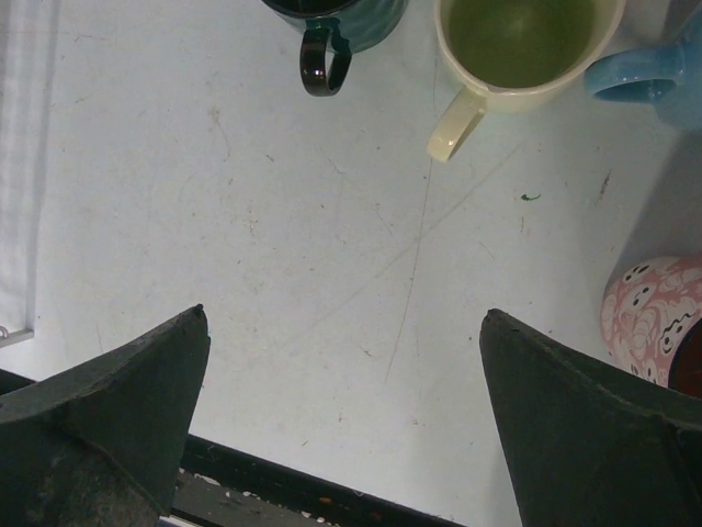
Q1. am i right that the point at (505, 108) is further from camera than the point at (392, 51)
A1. no

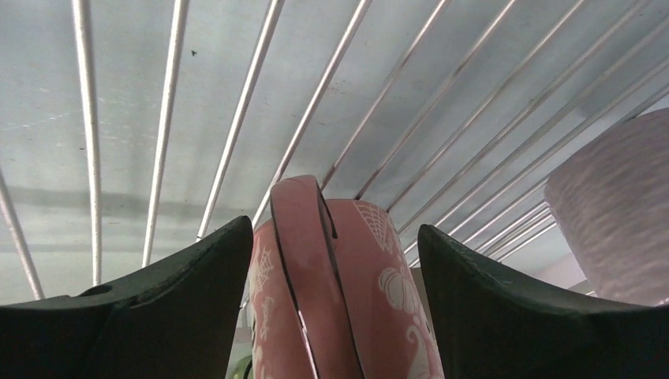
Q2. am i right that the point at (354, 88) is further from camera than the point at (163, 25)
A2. yes

